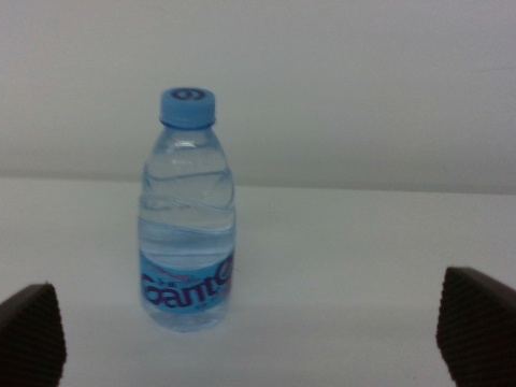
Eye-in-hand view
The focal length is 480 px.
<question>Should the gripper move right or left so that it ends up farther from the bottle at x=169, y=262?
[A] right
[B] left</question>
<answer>A</answer>
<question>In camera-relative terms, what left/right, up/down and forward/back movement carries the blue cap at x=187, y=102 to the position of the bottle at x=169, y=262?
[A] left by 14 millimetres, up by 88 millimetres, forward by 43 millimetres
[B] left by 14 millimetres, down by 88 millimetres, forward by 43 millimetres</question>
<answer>B</answer>
